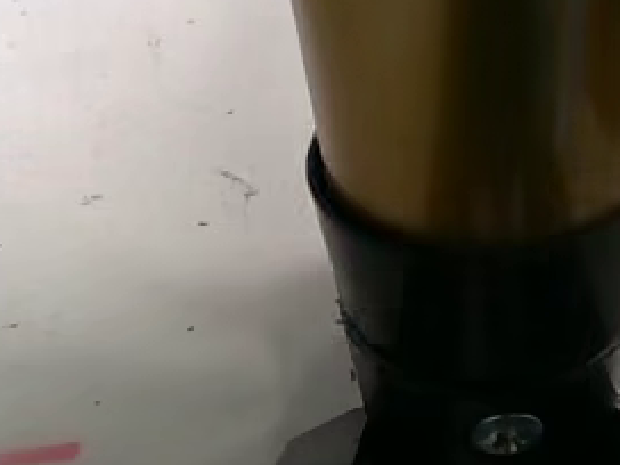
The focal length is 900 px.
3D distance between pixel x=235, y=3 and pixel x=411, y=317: 11.5 centimeters.
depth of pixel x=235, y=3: 17.3 centimeters.
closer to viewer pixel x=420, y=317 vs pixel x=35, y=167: Pixel x=420, y=317.
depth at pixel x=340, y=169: 6.9 centimeters.
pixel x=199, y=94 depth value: 15.5 centimeters.
